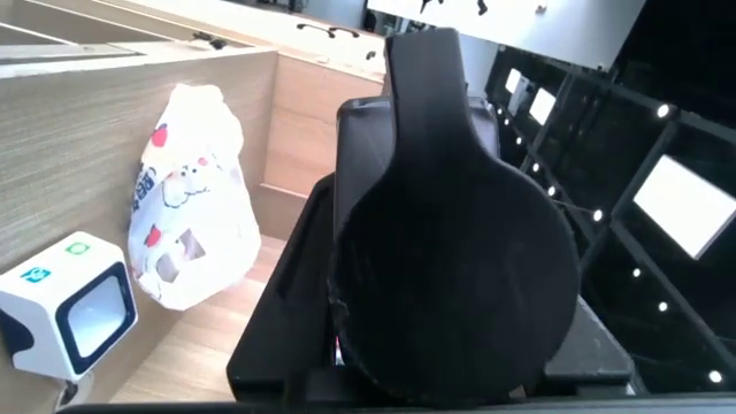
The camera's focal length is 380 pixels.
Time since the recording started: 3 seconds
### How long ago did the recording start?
3 seconds ago

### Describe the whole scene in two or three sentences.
A dark, round object with a handle-like strip fills the middle of the view, in front of black gripper parts. To the left, a white plastic bag with red and cartoon prints and a small white device with a dark-framed front sit by wood-grain panels. On the right is a dark ceiling with bright square panels and small round lights.

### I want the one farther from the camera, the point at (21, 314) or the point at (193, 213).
the point at (193, 213)

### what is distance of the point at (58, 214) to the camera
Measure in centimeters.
36.3 centimeters

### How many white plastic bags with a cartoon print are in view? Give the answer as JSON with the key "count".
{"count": 1}

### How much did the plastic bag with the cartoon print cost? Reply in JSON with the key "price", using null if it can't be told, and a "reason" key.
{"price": null, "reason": "The photo doesn't show what it cost."}

